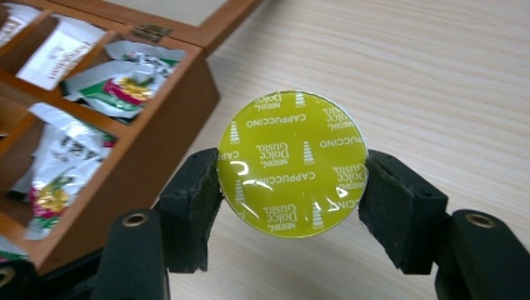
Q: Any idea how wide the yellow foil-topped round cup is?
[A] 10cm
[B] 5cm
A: B
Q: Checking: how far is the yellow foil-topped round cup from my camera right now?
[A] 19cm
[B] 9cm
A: B
